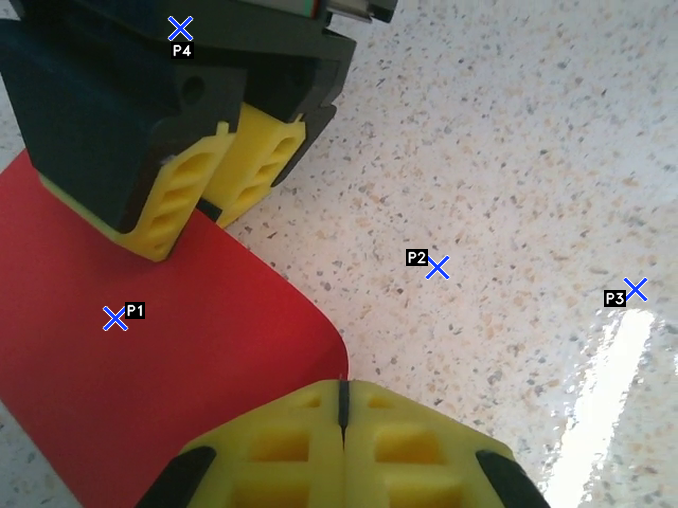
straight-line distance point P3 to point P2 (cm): 7
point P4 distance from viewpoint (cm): 7
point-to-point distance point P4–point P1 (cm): 11
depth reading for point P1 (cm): 14
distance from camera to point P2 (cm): 16
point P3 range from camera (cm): 15
